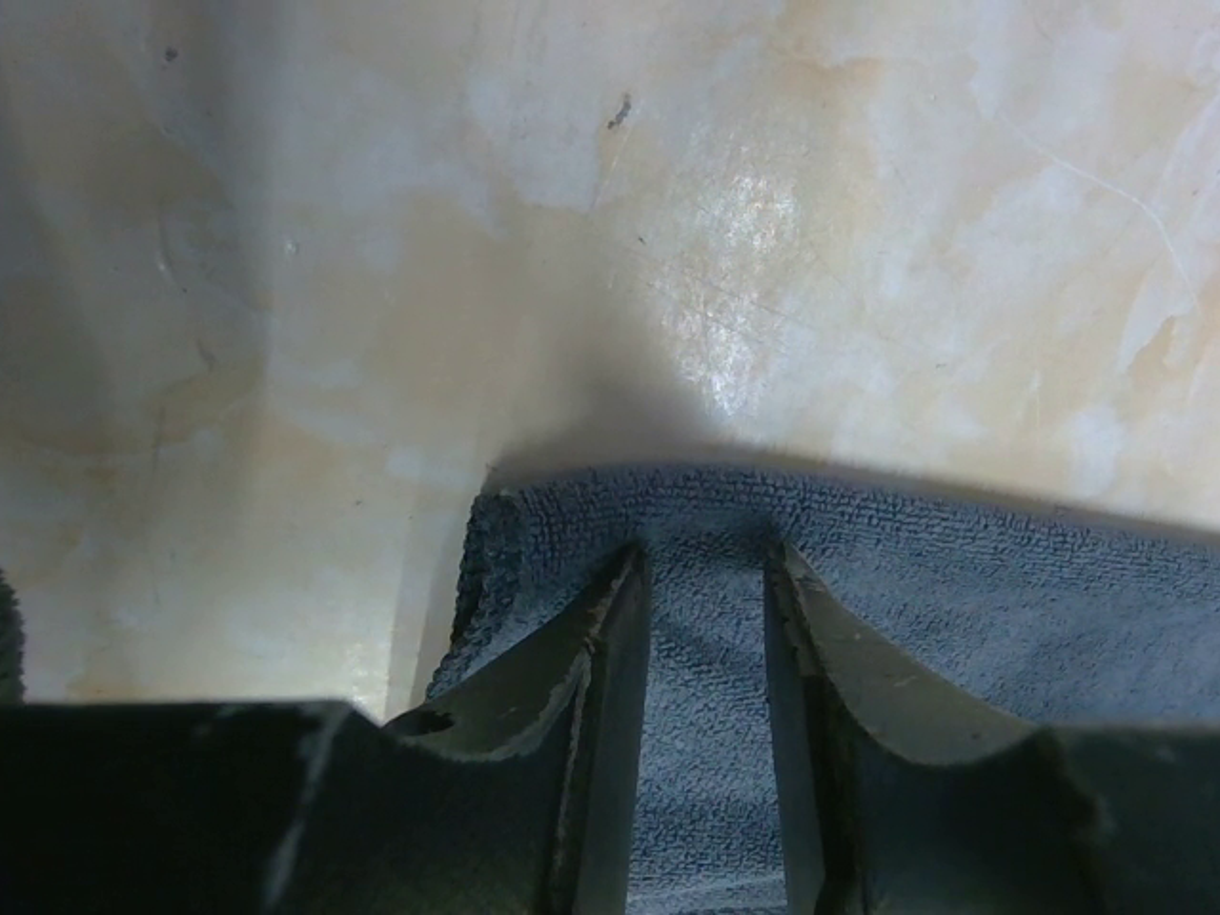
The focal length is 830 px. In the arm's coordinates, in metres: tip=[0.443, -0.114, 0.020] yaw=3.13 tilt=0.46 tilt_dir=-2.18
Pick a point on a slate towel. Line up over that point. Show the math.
Slate towel: pixel (1085, 620)
Spot straight below the gripper: (699, 555)
Gap right in the image ≈ 0.097 m
Gap up in the image ≈ -0.040 m
Image right, in the arm's axes = (cos(yaw), sin(yaw)) = (cos(3.13), sin(3.13)) = (-1.000, 0.012)
Image up, in the arm's axes = (-sin(yaw), cos(yaw)) = (-0.012, -1.000)
Move = gap right × image right + gap up × image up = 0.097 × (-1.000, 0.012) + (-0.040) × (-0.012, -1.000) = (-0.097, 0.041) m
Target = tip + move = (0.443, -0.114) + (-0.097, 0.041) = (0.346, -0.073) m
Distance to move = √((-0.097)² + 0.041²) = 0.105 m
Lined up already (within 0.02 m)? 0.105 ≥ 0.02, so no
